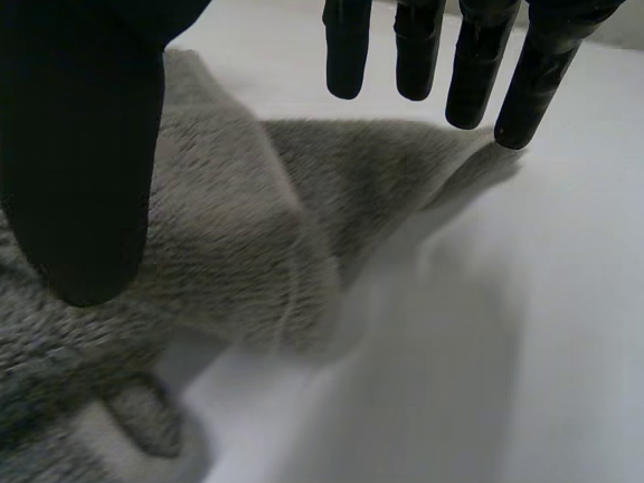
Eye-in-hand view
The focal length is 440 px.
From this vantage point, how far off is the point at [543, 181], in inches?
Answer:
12.7 inches
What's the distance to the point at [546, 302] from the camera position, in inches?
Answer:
10.2 inches
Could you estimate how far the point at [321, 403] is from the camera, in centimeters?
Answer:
21.9 centimeters
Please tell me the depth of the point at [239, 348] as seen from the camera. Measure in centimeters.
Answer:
23.6 centimeters
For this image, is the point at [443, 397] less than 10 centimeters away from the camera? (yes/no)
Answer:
No
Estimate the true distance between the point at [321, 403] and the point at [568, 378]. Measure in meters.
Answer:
0.131 meters
